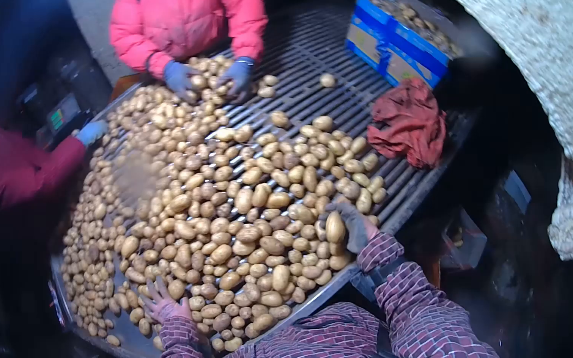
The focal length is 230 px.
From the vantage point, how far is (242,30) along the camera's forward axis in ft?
2.062

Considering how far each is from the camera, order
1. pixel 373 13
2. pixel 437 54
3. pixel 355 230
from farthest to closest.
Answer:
pixel 373 13, pixel 437 54, pixel 355 230

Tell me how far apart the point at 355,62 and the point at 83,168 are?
1.152 meters

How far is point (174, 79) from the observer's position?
2.113 ft

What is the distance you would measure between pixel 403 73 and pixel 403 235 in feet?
2.661

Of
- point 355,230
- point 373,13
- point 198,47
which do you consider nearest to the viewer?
point 355,230

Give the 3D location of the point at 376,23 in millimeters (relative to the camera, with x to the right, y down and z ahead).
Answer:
(315, -552, 650)

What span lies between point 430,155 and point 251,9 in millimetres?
747

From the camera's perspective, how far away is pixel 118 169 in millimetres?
658

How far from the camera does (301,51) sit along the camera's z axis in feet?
2.855

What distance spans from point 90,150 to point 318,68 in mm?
929

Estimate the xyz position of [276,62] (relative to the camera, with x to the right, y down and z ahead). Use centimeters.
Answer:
(-4.4, -45.2, 82.5)

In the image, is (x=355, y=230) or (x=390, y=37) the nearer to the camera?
(x=355, y=230)

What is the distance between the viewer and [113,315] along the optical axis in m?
0.495

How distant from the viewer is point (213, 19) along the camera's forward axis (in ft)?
2.143

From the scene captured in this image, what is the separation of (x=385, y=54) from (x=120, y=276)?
119.6cm

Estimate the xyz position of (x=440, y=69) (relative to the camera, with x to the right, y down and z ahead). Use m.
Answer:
(0.490, -0.349, 0.566)

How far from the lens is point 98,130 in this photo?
0.622 meters

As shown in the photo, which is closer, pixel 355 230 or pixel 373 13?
pixel 355 230

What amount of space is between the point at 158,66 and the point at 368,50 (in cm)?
76.8

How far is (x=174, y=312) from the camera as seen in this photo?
18.01 inches

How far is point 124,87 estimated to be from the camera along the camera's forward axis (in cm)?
108.4
